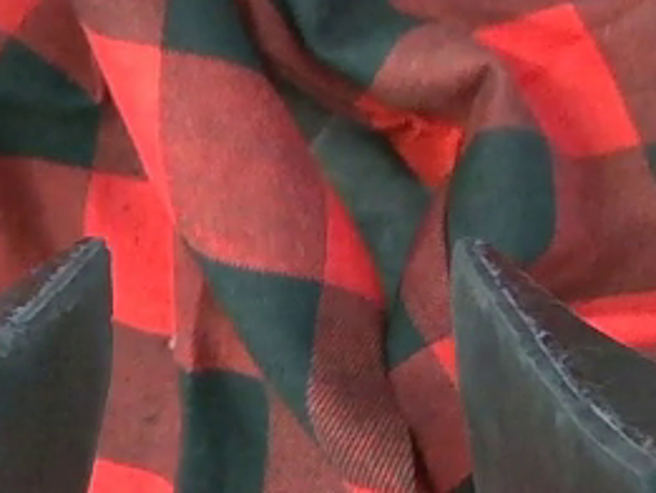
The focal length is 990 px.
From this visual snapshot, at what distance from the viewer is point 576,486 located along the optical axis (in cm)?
8.2

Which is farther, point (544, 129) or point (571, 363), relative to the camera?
point (544, 129)

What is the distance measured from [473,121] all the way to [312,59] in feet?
0.122

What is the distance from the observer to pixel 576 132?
220mm

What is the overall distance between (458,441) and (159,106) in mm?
88

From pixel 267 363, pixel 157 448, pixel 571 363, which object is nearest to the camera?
pixel 571 363

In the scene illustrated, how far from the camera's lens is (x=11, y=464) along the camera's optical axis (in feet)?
0.343

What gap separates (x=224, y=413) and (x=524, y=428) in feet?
0.512

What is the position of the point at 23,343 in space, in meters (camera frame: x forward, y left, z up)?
(0.107, 0.033, -0.010)

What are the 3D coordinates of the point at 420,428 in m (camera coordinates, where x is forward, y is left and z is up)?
(0.195, -0.018, -0.035)

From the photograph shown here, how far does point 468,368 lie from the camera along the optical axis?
13.7cm

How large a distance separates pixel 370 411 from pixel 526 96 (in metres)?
0.082

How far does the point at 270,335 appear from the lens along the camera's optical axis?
0.189 metres

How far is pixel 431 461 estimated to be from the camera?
199mm

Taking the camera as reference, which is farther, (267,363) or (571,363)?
(267,363)

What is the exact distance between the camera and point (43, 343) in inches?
4.51

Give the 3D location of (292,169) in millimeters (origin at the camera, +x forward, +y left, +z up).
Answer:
(192, 7, 15)

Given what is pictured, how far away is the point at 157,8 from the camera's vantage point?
18.9 cm

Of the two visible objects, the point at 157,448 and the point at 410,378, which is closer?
the point at 410,378

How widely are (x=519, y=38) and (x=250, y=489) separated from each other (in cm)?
12.9

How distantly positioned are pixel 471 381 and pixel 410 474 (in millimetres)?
50

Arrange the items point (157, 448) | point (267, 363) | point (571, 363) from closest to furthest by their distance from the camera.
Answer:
point (571, 363) < point (267, 363) < point (157, 448)

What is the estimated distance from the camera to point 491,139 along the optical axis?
196 mm
